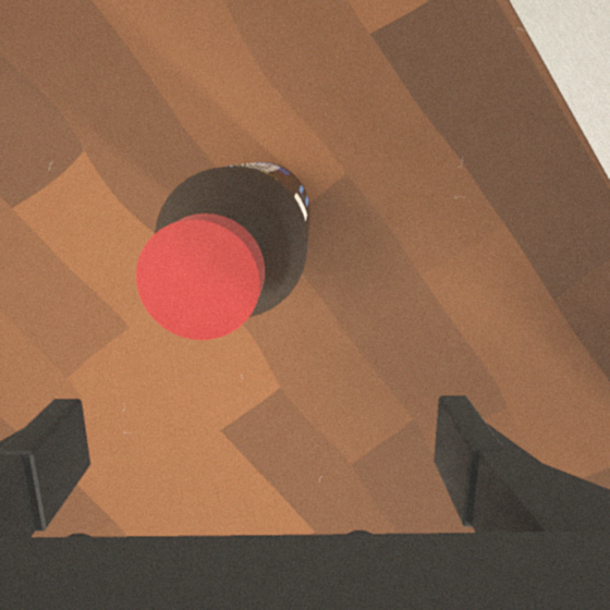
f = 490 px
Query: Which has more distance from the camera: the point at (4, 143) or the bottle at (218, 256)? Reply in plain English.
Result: My answer is the point at (4, 143).
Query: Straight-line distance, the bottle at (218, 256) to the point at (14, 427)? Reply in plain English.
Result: Straight line: 275 mm.
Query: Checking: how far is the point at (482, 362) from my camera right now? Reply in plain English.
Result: Estimated at 296 mm.
